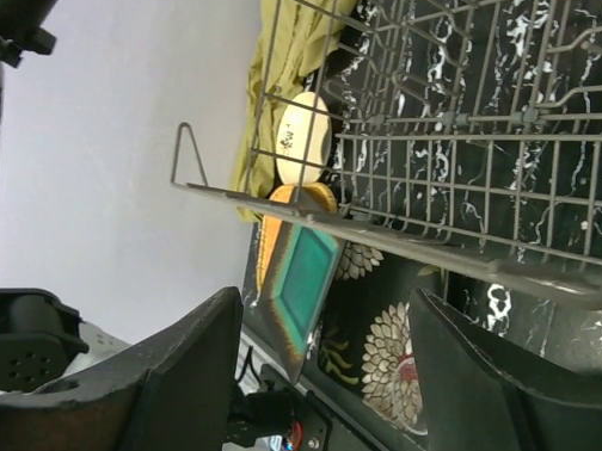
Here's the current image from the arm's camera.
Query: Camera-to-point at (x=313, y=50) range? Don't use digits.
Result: seventy centimetres
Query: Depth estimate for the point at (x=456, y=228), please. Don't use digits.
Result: forty-six centimetres
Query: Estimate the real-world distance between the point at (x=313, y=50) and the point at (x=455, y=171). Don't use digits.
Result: thirty-three centimetres
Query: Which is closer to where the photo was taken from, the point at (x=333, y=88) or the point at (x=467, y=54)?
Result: the point at (x=467, y=54)
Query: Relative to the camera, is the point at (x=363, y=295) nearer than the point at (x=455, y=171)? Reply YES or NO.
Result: NO
